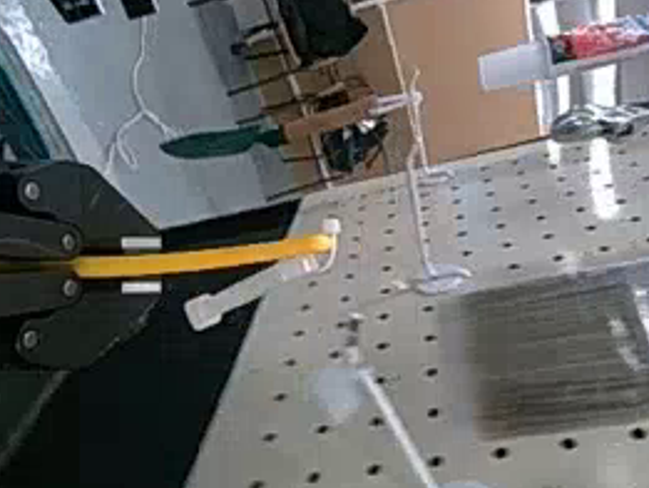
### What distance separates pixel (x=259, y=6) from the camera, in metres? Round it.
3.75 m.

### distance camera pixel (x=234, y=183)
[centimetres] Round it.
334 cm.

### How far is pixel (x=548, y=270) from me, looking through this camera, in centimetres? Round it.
33 cm.

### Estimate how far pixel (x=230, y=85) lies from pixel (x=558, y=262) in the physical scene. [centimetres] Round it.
345 cm.

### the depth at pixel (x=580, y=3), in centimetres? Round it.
430 cm.

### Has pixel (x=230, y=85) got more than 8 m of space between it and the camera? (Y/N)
N.

